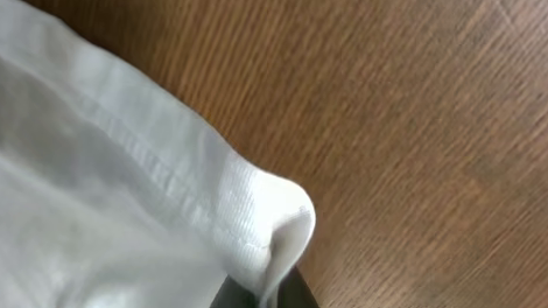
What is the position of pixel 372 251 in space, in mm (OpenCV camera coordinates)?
(37, 37, 145)

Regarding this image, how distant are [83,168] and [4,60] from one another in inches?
1.85

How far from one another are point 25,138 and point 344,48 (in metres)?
0.124

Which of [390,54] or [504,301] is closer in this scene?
[390,54]

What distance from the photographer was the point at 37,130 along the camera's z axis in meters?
0.140

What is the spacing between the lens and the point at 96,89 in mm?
129

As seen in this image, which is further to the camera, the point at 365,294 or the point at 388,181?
the point at 365,294

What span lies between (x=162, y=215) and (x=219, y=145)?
40 mm

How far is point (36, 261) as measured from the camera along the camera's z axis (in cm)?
17.3

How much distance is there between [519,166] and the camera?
121 millimetres

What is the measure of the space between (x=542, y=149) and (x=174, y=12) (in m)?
0.122

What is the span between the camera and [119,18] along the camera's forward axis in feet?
0.391

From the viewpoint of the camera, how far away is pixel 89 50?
124 millimetres

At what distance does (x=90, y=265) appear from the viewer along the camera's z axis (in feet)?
0.553

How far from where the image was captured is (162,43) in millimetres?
121

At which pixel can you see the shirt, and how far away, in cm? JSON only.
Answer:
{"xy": [34, 189], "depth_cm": 15.4}

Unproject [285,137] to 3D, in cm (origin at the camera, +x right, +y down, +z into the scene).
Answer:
(0.4, -0.6, 12.9)

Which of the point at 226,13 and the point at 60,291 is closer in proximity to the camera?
the point at 226,13
